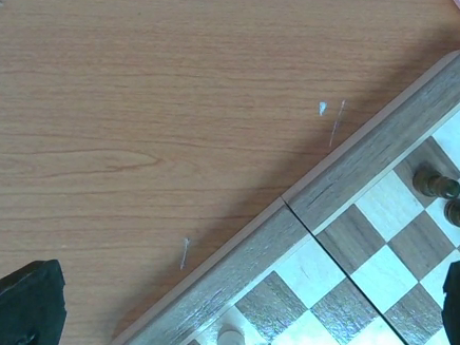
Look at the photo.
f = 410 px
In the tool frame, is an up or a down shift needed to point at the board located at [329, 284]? Down.
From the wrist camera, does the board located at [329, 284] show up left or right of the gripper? Right.
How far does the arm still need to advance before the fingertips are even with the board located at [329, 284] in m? About 0.105 m.
